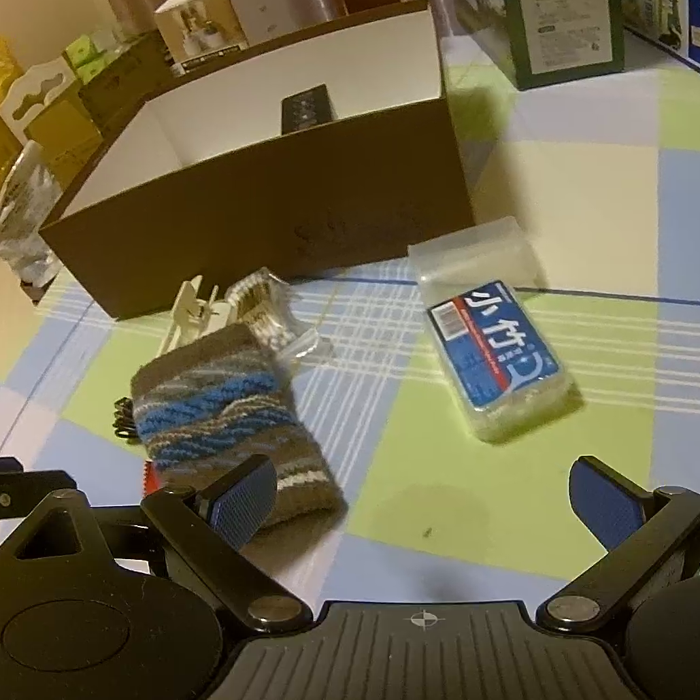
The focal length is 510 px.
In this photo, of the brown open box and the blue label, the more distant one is the brown open box.
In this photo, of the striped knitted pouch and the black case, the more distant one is the black case.
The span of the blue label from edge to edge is 4.8 cm.
